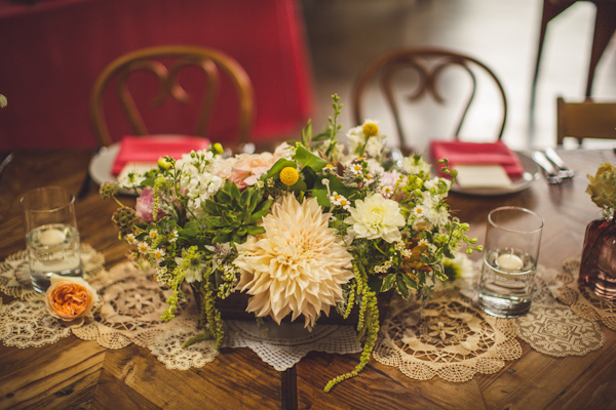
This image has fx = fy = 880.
Prompt: Could you tell me the width of the silverware set located at (552,166)? Reply in plain English.
Response: The silverware set located at (552,166) is roughly 0.05 meters across.

Prompt: Length of the folded red napkin located at (155,149)? Reply in plain English.
Response: The maximum extent of the folded red napkin located at (155,149) is roughly 0.20 meters.

Prompt: I'm trying to tell which is farther from the camera, the dark wooden box or the silverware set located at (552,166). Reply in plain English.
Response: In this photo, of the dark wooden box and the silverware set located at (552,166), the more distant one is the silverware set.

